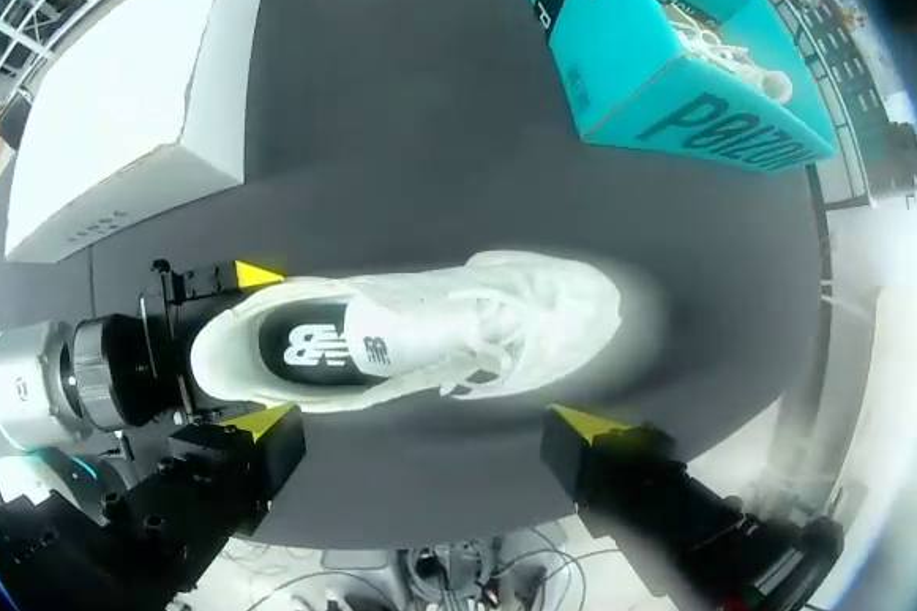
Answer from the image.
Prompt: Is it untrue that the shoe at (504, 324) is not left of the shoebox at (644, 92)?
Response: yes

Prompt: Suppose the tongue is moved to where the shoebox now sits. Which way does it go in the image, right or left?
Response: right

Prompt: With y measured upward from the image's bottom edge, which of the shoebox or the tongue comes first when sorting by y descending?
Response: the shoebox

